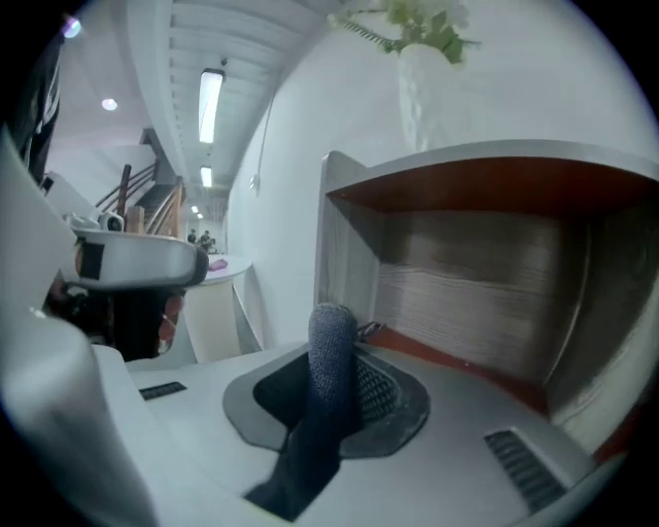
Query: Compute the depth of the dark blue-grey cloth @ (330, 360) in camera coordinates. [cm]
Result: I'd estimate 8.0 cm.
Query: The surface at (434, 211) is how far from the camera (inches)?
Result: Looks like 7.6 in.
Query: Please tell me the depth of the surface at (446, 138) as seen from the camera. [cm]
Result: About 16.2 cm.
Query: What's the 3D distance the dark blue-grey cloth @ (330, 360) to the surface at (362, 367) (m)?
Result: Around 0.019 m.
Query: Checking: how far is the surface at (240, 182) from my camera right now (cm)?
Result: 175.8 cm or so.
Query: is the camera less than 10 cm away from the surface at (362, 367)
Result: yes
